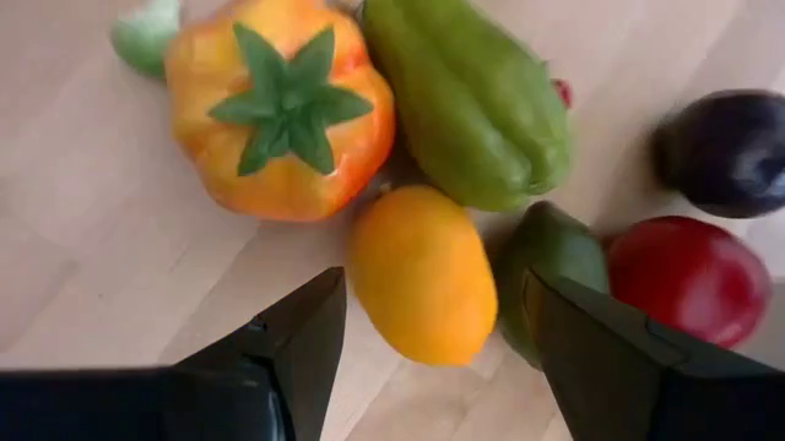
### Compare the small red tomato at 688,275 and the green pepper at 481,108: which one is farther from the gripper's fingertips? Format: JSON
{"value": "small red tomato"}

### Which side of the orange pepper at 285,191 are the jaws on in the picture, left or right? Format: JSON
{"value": "right"}

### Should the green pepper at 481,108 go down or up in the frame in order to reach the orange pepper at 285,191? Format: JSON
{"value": "down"}

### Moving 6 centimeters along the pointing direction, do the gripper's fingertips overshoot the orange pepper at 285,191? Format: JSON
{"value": true}

